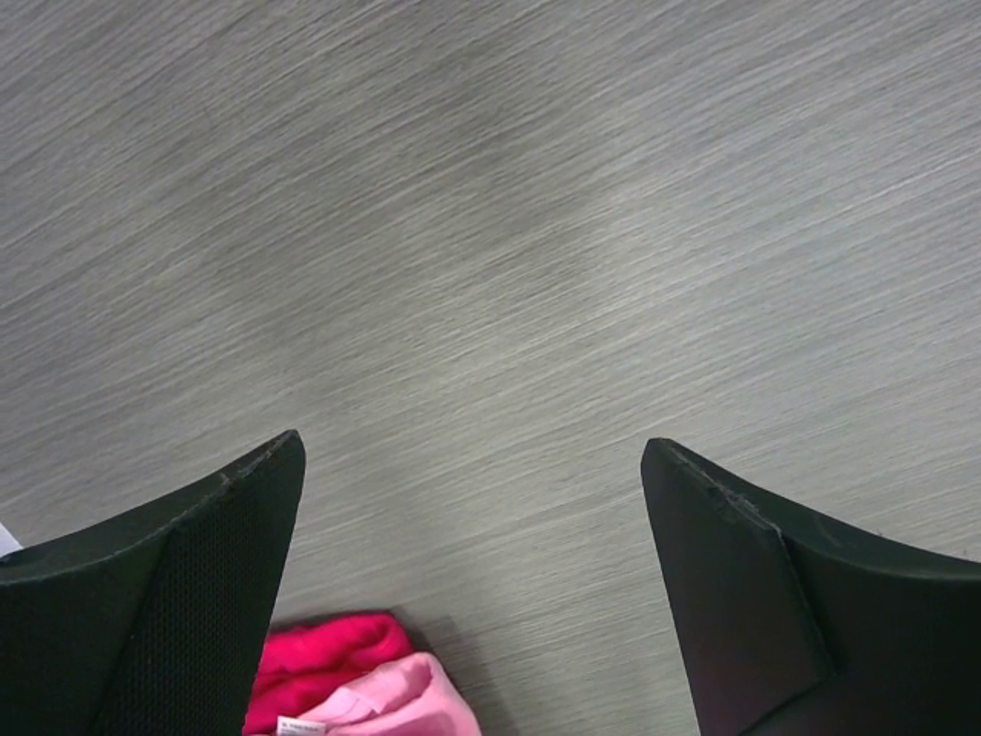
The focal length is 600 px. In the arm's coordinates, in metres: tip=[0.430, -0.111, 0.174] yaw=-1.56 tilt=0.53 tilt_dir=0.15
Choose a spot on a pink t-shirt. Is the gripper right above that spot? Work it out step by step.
Pink t-shirt: at (376, 698)
Spot straight below the gripper: (507, 298)
Error right in the picture ≈ -0.074 m
Error up in the picture ≈ -0.237 m
Picture right, in the arm's axes = (cos(yaw), sin(yaw)) = (cos(-1.56), sin(-1.56)) = (0.011, -1.000)
Picture up, in the arm's axes = (-sin(yaw), cos(yaw)) = (1.000, 0.011)
Move = error right × picture right + error up × picture up = -0.074 × (0.011, -1.000) + (-0.237) × (1.000, 0.011) = (-0.238, 0.071) m
New position = tip + move = (0.430, -0.111) + (-0.238, 0.071) = (0.192, -0.040) m
Distance to move = √((-0.238)² + 0.071²) = 0.248 m
Lined up (within 0.02 m)? 0.248 ≥ 0.02, so no
